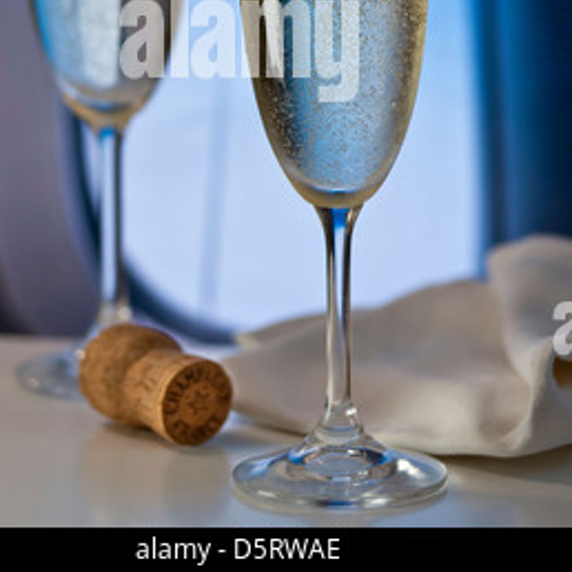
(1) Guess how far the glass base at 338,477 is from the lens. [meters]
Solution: Estimated at 0.674 meters.
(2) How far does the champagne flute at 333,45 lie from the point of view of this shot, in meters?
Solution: Depth: 0.655 meters.
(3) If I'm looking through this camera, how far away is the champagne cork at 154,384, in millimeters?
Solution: About 718 millimeters.
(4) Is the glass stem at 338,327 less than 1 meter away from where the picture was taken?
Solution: yes
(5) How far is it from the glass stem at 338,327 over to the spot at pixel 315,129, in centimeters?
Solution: roughly 6.0 centimeters
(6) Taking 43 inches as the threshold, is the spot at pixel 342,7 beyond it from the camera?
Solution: no
